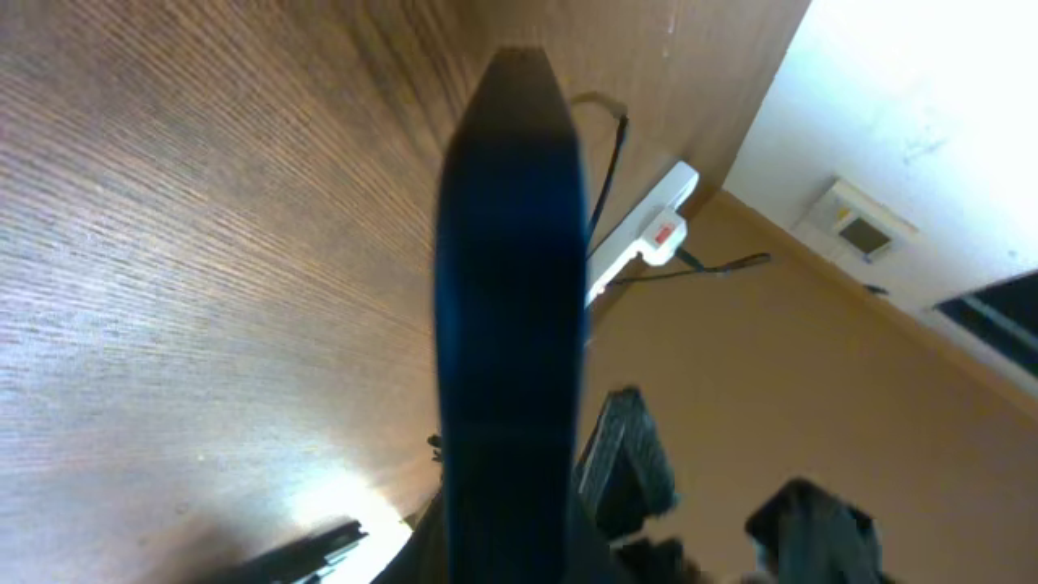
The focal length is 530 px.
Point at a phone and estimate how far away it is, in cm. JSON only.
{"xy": [511, 309], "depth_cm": 5.0}
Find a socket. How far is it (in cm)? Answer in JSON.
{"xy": [644, 240], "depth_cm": 54.7}
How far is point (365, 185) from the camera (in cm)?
20.7
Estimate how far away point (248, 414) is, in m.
0.257
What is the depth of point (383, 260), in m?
0.255
